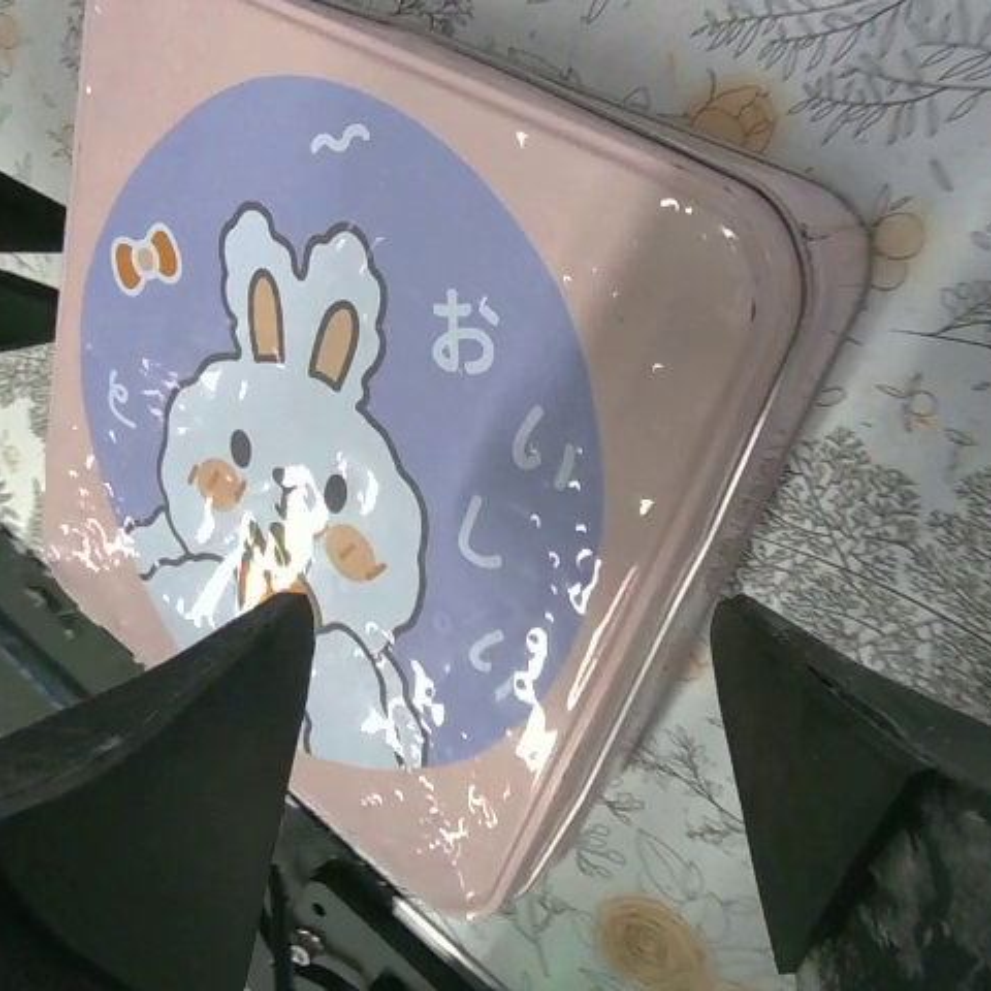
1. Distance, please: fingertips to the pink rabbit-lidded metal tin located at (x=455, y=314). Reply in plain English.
The fingertips are 62 mm from the pink rabbit-lidded metal tin.
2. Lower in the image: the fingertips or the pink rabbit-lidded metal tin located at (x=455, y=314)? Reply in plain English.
The fingertips are lower in the image.
